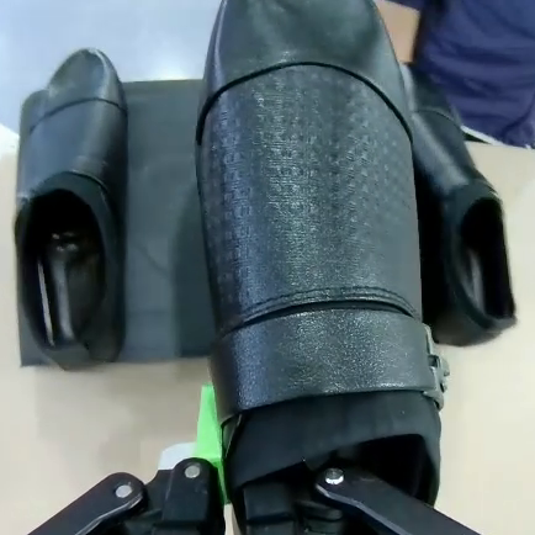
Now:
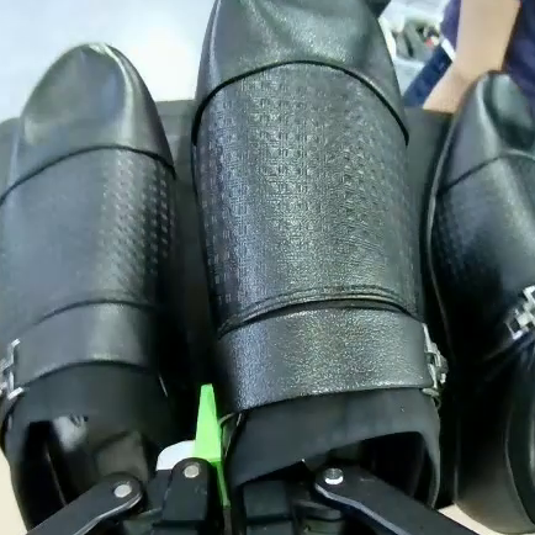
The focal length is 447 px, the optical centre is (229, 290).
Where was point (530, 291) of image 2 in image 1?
hidden
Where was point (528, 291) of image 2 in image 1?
hidden
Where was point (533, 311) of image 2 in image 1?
hidden
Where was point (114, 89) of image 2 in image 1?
[97, 73]
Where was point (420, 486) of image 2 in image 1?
on the gripper
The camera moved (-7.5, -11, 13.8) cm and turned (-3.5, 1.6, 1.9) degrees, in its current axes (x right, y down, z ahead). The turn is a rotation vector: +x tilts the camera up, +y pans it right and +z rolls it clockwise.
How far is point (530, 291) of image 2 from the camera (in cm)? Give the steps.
Match in image 1: hidden, so can't triangulate
Depth by eye ~ 17.6 cm
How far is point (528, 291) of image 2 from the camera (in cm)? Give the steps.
Match in image 1: hidden, so can't triangulate
Depth by eye ~ 17.7 cm
